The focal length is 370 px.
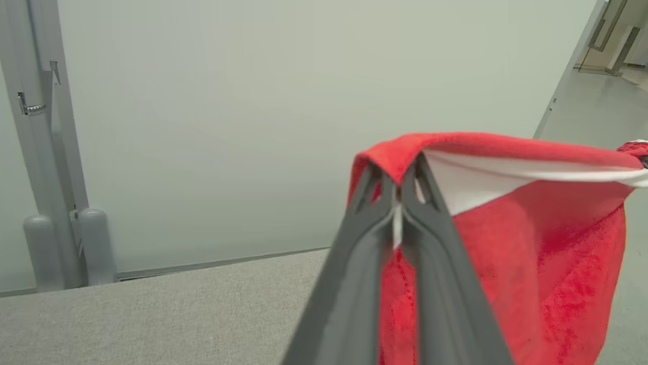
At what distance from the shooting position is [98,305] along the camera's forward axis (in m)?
0.392

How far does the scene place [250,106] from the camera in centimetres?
59.8

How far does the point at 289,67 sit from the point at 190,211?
1.043ft

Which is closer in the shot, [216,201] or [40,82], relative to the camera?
[40,82]

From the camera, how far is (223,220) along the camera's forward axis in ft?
2.404

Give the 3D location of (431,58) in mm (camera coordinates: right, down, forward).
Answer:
(193, -224, 621)

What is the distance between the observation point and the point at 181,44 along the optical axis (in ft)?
1.687

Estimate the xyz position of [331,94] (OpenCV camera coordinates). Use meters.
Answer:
(0.012, -0.151, 0.619)

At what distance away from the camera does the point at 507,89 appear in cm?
70.9

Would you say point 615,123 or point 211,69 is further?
point 615,123

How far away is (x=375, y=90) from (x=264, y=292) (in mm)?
385

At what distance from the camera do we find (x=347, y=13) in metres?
0.537

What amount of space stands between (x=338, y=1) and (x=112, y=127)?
376mm

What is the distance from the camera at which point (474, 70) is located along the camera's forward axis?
0.659 m

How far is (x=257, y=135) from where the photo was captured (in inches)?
24.97

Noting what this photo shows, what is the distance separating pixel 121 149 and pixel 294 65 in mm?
287

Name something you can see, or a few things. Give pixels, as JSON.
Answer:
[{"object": "waistband", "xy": [504, 152]}]

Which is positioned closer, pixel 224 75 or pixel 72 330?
pixel 72 330
